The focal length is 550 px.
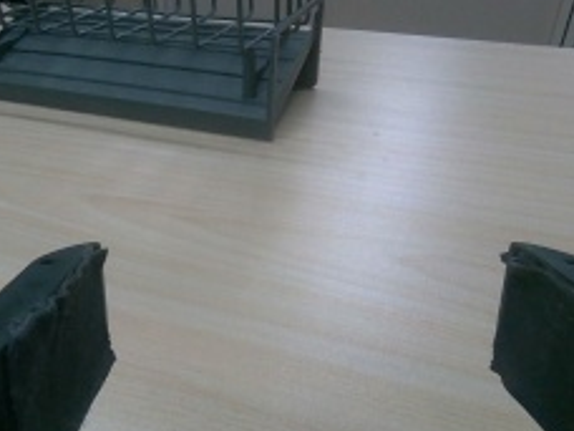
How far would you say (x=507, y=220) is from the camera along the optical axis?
27.4cm

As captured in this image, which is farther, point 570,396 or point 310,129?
point 310,129

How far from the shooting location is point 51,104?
0.36m

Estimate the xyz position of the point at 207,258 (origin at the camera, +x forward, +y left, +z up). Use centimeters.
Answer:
(23.8, 3.5, -1.9)

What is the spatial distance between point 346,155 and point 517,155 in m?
0.10

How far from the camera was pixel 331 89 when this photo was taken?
0.41 m

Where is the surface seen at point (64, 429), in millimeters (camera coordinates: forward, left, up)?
(75, 32, -31)

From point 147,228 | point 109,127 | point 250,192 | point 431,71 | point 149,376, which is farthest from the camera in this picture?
point 431,71

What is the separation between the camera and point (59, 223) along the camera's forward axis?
0.26m

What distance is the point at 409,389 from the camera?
184 mm

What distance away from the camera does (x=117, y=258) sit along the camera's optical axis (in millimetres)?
235

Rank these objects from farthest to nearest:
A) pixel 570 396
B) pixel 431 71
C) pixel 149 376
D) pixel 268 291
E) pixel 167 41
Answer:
pixel 431 71
pixel 167 41
pixel 268 291
pixel 149 376
pixel 570 396

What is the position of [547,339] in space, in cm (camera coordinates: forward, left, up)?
(8.8, -4.1, -1.9)

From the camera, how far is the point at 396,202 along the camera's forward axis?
0.927ft

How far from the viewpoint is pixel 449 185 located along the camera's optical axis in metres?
0.30

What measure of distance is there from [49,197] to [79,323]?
8.47 inches

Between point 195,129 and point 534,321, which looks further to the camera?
point 195,129

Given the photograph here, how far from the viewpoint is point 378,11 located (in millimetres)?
1643

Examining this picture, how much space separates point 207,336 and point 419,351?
3.02 inches

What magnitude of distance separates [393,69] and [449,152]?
0.14 meters

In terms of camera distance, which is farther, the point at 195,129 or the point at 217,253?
the point at 195,129

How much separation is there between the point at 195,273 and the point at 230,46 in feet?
0.67

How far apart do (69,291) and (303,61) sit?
32.9 centimetres
